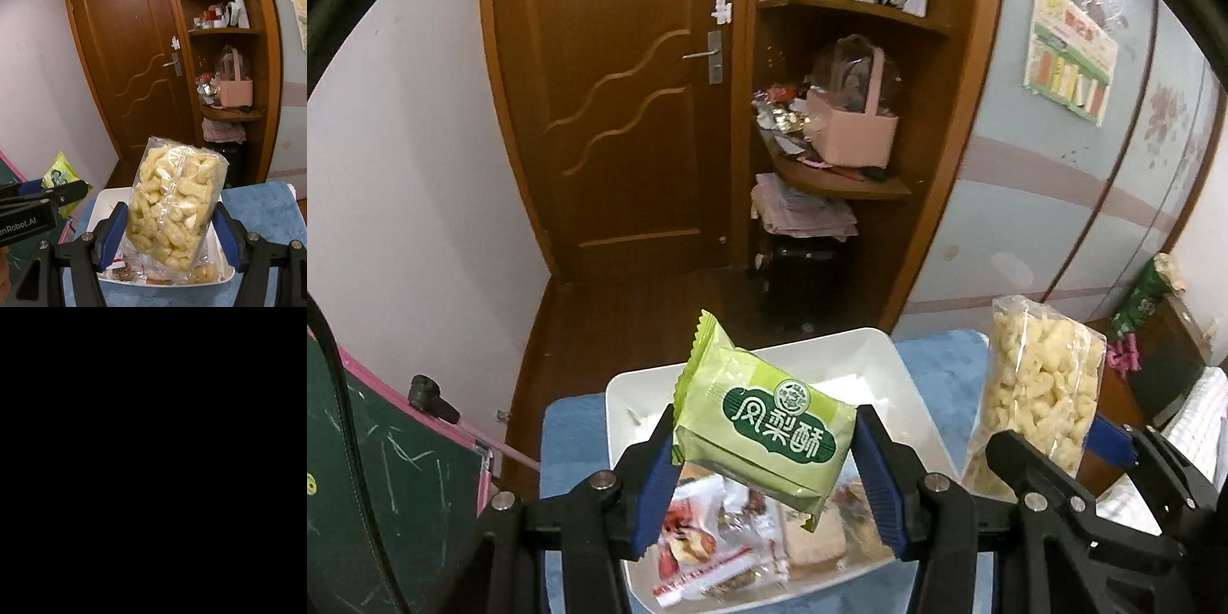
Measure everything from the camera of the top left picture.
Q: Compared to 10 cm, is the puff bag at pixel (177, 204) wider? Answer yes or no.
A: No
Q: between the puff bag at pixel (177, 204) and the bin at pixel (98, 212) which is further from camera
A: The bin
